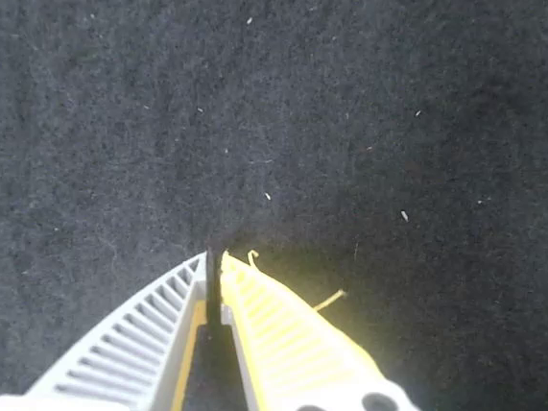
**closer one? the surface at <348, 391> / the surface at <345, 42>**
Closer: the surface at <348, 391>

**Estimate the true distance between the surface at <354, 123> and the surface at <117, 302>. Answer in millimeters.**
Best guess: 89 mm.

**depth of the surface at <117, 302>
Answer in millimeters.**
It's roughly 128 mm from the lens.

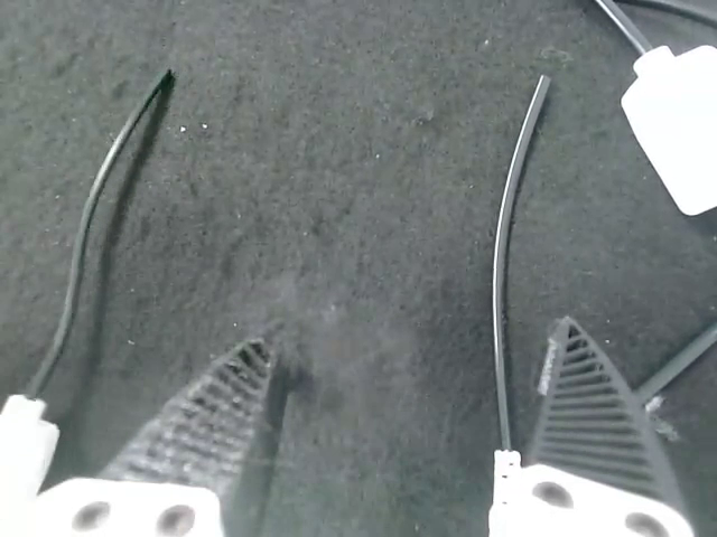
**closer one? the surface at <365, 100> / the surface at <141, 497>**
Closer: the surface at <141, 497>

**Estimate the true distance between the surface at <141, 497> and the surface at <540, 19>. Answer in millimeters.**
Best guess: 198 mm.

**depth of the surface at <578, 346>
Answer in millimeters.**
It's roughly 118 mm from the lens.

